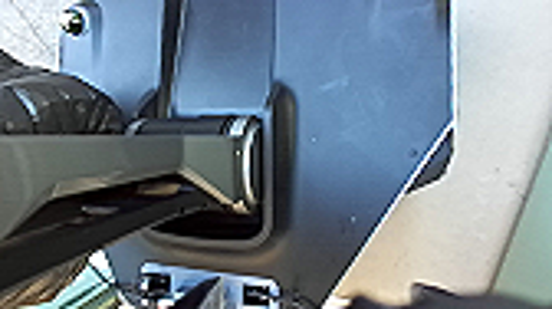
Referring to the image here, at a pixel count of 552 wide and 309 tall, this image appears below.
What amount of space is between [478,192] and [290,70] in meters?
0.476

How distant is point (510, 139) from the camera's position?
1.943 ft

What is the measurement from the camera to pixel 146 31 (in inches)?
19.79

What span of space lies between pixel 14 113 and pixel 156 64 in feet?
0.877

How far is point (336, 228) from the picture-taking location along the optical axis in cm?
38.8

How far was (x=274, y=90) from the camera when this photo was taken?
42.0 cm

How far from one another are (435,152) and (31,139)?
0.400 m

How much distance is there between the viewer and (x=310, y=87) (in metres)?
0.411

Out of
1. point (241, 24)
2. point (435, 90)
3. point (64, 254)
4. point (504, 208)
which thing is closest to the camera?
point (64, 254)

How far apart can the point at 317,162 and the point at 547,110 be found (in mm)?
519

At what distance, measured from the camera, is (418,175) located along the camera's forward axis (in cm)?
38.5

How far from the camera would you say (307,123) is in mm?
406

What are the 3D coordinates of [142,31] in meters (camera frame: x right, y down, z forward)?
(-0.224, -0.210, 0.504)

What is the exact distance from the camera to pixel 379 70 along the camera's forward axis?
1.292 ft

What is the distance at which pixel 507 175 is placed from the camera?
1.950ft

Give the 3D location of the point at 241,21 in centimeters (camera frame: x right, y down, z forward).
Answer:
(-5.4, -21.4, 47.6)

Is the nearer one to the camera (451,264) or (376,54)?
(376,54)

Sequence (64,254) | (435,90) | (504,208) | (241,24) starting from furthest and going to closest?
(504,208) > (241,24) > (435,90) > (64,254)

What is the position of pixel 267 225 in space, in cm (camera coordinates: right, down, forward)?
(-0.9, 9.3, 39.2)

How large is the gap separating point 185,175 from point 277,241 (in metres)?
0.178

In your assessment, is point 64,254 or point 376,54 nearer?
point 64,254

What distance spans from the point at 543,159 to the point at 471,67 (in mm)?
229

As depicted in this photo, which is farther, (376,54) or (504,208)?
(504,208)
